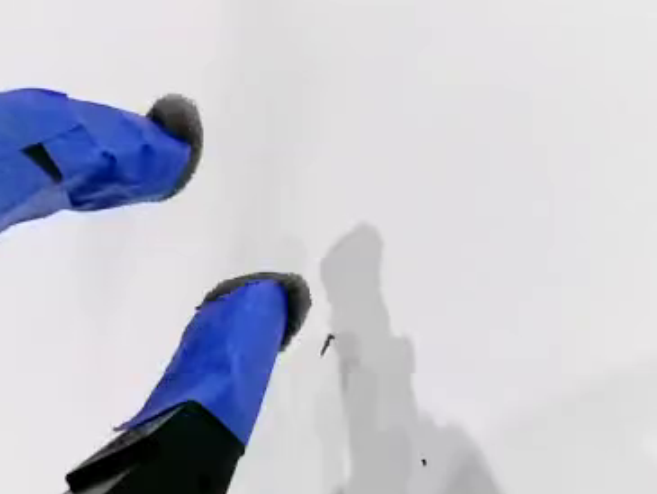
Is the spot at pixel (650,92) more than 30 centimetres from where the picture was taken? -> no
In this picture, how far from the camera is the spot at pixel (625,359)? -> 13.6 centimetres
From the camera's point of view, is the spot at pixel (526,466) more than 6 centimetres away? -> yes
I want to know how far the spot at pixel (573,453) is from the camera. -> 14.2 centimetres
